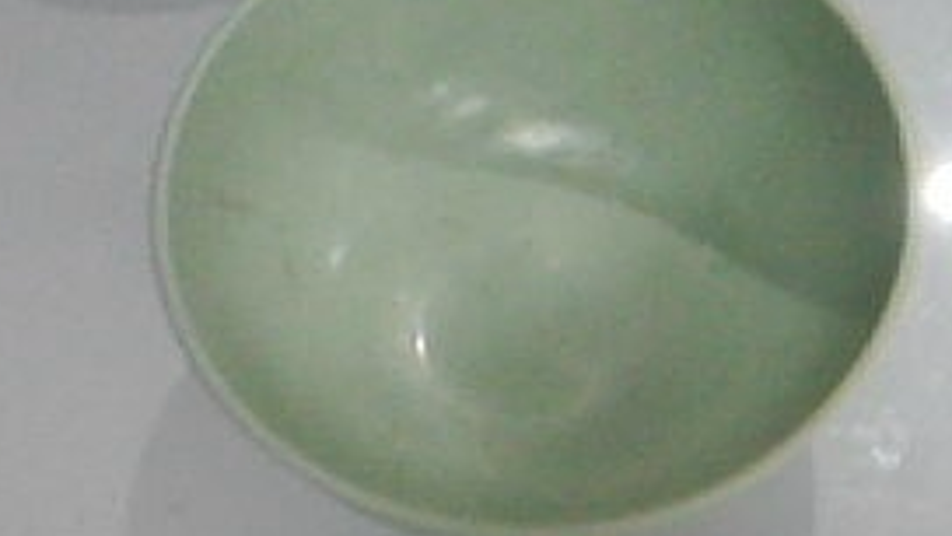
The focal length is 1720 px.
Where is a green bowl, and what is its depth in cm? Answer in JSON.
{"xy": [533, 211], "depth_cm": 35.7}
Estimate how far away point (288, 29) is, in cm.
31.3
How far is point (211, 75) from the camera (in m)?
0.302
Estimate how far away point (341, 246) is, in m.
0.335
